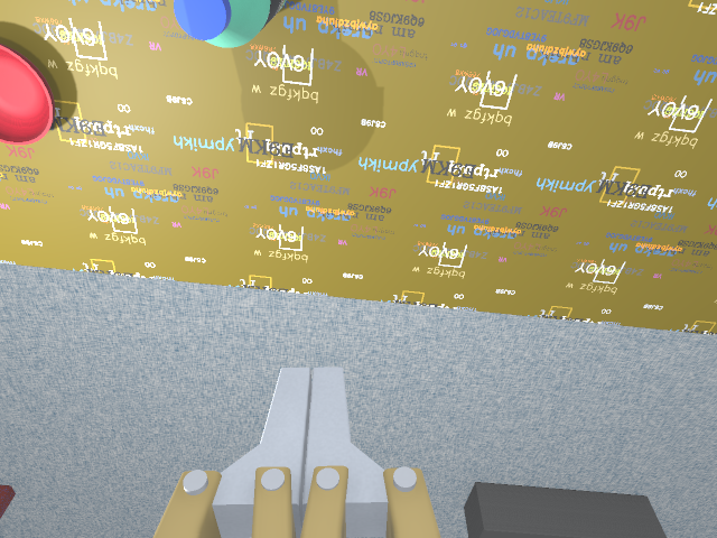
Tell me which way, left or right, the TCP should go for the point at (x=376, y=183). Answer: Right!
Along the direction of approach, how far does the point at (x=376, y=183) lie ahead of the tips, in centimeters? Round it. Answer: That'd be 40 cm.
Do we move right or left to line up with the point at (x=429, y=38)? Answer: Hmm, right.
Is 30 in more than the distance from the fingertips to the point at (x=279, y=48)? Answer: yep
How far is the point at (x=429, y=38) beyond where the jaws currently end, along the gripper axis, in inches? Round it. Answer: About 15 in.
